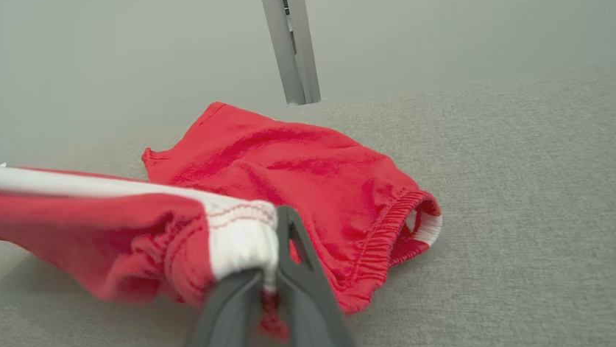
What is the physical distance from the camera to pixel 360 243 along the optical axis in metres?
0.20

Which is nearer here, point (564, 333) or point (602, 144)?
point (564, 333)

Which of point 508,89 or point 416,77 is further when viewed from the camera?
point 416,77

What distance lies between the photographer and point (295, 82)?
761 mm

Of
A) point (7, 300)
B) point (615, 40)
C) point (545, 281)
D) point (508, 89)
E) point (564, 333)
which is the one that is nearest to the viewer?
point (564, 333)

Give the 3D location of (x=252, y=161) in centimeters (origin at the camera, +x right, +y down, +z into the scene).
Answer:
(-4.7, -1.0, 30.9)

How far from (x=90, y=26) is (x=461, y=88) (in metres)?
0.74

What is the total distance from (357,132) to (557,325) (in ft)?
0.72

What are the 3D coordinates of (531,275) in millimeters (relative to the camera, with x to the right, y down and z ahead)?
(117, 54, 205)

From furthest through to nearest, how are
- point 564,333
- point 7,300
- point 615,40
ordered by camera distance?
point 615,40 → point 7,300 → point 564,333

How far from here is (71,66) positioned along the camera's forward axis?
788mm

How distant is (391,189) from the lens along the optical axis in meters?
0.23

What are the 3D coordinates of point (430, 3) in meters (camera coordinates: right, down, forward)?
(0.201, -0.283, 0.647)

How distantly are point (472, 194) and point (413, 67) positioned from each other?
1.653 feet

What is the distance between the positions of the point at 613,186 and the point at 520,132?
7.9 centimetres

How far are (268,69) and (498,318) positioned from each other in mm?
655

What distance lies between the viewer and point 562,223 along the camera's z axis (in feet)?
0.75

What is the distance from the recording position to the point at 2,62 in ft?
2.61

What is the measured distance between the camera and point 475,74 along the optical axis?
0.70 meters

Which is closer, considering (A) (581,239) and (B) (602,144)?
(A) (581,239)

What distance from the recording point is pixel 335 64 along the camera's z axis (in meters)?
0.72

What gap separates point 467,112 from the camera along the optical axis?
1.173 ft
